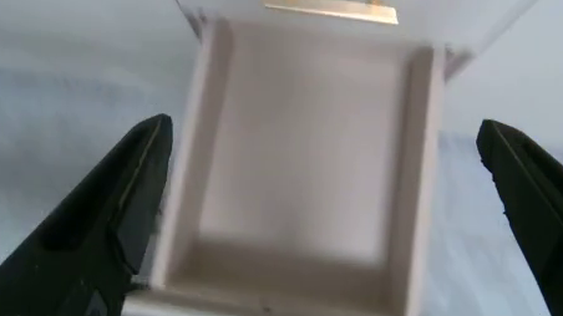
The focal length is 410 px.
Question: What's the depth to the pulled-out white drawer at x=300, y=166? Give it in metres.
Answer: 0.708 metres

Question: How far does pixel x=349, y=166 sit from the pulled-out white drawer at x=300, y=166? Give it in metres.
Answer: 0.084 metres

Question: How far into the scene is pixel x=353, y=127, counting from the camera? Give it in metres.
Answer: 0.707 metres

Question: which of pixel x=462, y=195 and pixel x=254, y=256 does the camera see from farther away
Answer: Pixel x=462, y=195

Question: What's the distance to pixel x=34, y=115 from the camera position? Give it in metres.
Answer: 1.126 metres

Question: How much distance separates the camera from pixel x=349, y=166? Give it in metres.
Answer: 0.702 metres

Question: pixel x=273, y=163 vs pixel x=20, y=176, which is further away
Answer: Pixel x=20, y=176

